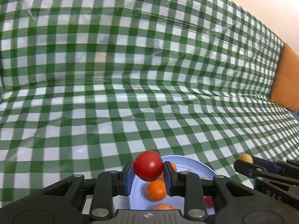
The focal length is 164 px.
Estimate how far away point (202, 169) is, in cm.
33.6
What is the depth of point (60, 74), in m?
0.43
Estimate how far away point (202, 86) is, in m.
0.66
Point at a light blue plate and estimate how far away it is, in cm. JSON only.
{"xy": [189, 162], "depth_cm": 34.1}
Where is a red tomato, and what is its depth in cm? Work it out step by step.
Location: (148, 166)
Opposite edges: (138, 176), (159, 155)
Apparent size = √((159 − 138)² + (176 − 155)²) = 30 px
Physical size ≈ 2.8 cm
Distance = focal length × physical size ÷ apparent size = 164 × 2.8 ÷ 30 = 15.3 cm
